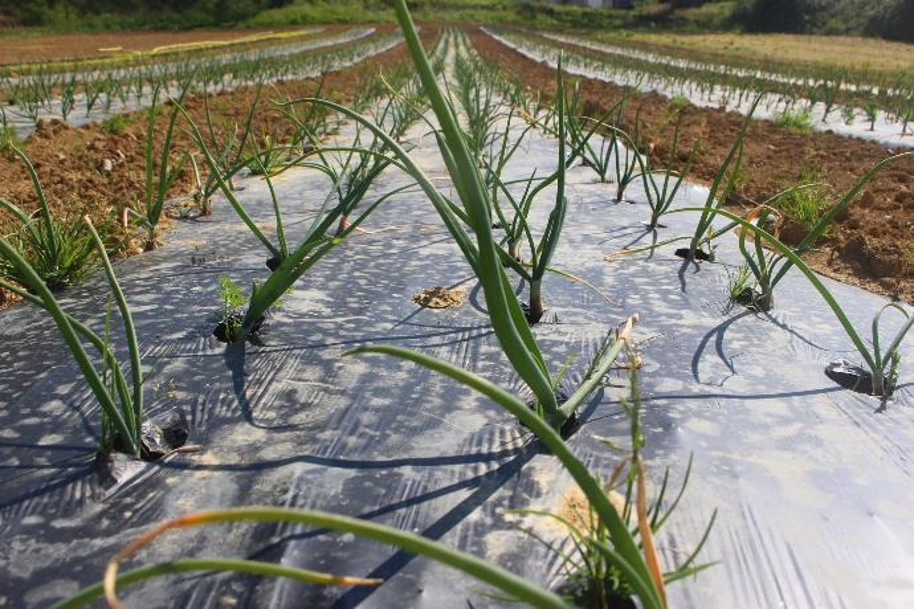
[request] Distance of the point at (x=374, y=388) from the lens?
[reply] 105.7 cm.
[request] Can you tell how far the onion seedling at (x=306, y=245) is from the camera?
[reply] 102.9 cm.
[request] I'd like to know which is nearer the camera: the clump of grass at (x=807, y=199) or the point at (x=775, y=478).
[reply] The point at (x=775, y=478).
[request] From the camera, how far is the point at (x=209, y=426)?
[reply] 98.7 cm.
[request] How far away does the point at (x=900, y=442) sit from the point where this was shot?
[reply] 98.4 cm.
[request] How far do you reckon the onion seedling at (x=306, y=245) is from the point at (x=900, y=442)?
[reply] 62.3 cm.
